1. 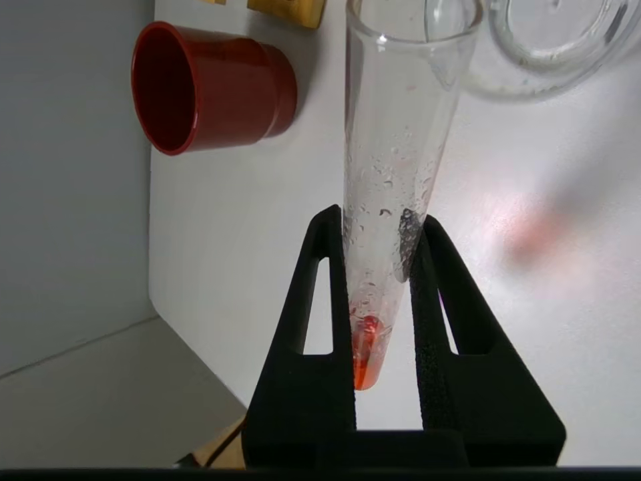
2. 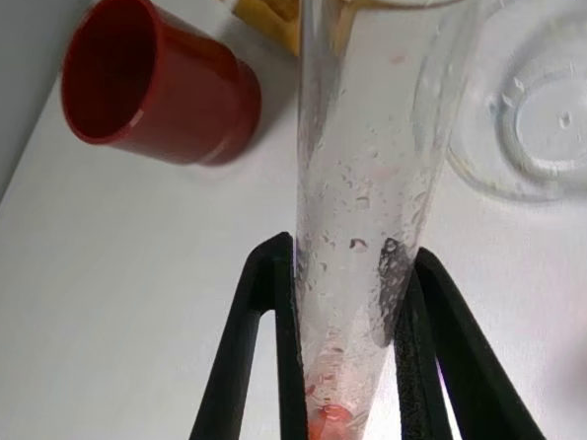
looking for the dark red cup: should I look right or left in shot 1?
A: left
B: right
A
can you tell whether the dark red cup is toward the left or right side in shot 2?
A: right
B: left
B
